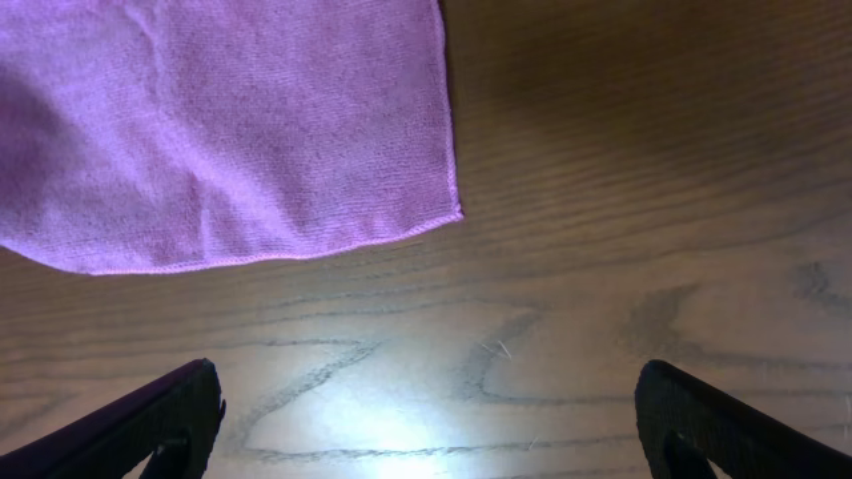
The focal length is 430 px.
TCP to the purple cloth at (226, 133) along tool axis - 15.7cm
wrist cam up-down from the gripper's centerline to the purple cloth at (226, 133) - 2.7cm up
L/R of the purple cloth at (226, 133) w.r.t. gripper - left
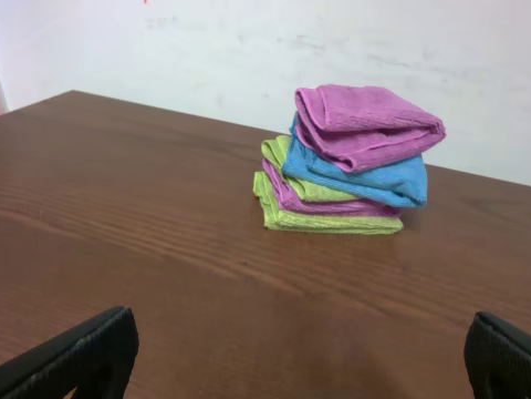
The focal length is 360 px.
TCP to the bright blue cloth at (393, 184) along tool axis - 26.7cm
L/R of the purple cloth at (366, 129) w.r.t. gripper - right
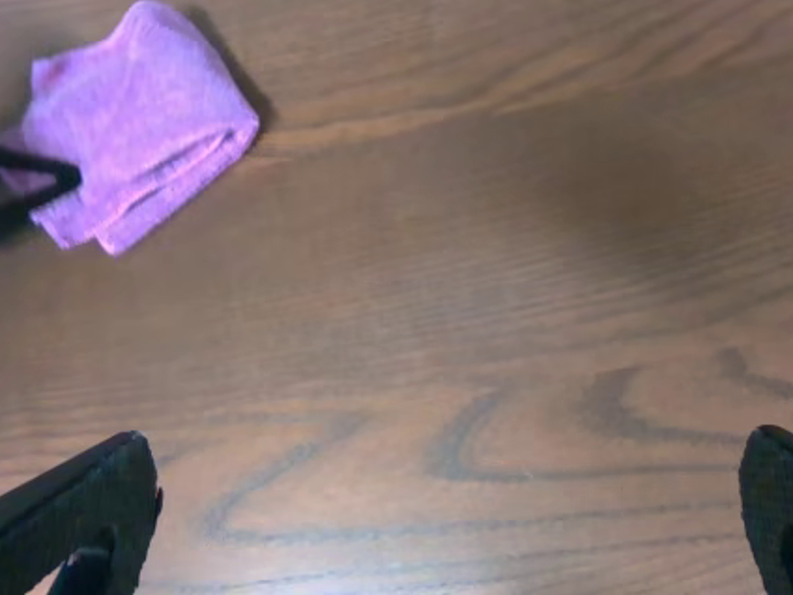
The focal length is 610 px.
TCP to the purple cloth at (141, 115) along tool axis - 33.2cm
L/R of the purple cloth at (141, 115) w.r.t. gripper - left
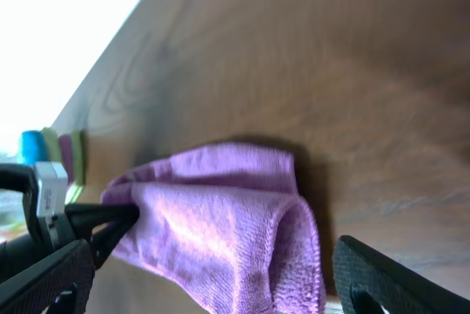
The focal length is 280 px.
TCP to the purple cloth at (222, 235) along tool axis - 6.9cm
